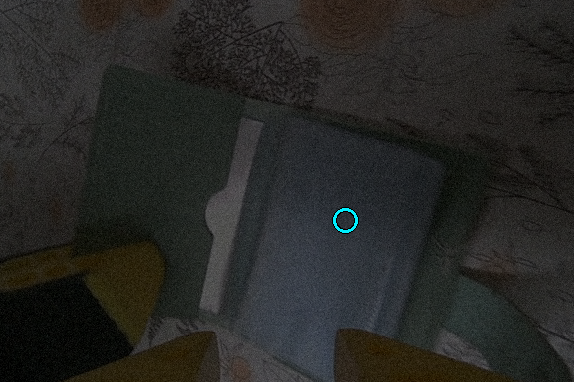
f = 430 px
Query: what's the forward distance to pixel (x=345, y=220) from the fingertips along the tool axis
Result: Estimated 70 mm.
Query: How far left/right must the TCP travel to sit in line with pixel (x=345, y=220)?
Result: It comes to 27 mm to the right.
